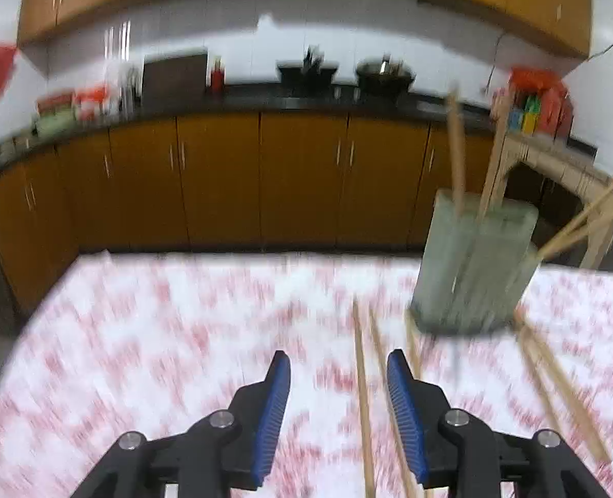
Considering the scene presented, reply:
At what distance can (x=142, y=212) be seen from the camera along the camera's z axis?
4.836ft

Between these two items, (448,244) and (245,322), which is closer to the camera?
(448,244)

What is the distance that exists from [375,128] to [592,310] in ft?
3.81

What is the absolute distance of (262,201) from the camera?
58.55 inches

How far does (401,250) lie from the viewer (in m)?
1.65

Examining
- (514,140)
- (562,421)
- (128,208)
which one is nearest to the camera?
(562,421)

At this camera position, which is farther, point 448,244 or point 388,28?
point 388,28

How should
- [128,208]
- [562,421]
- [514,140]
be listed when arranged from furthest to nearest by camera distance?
[128,208], [514,140], [562,421]

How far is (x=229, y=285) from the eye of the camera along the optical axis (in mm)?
395

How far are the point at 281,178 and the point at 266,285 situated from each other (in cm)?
110.2

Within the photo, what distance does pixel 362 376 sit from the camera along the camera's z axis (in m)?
0.28

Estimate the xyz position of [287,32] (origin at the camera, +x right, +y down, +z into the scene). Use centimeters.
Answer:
(-14.6, -127.7, 153.0)

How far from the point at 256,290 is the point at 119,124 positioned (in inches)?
53.41

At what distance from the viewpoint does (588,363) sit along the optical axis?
10.66 inches

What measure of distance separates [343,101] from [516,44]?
1463mm

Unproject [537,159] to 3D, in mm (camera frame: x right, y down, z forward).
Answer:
(947, -411, 1023)

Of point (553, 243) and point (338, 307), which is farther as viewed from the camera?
point (338, 307)

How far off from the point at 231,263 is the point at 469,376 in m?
0.34

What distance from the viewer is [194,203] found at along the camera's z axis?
4.828 ft

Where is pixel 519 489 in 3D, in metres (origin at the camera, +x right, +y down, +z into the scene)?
(0.056, 0.063, 0.050)

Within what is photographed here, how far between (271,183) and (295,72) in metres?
0.56

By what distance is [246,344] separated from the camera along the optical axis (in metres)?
0.31

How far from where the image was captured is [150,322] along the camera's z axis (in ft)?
1.09
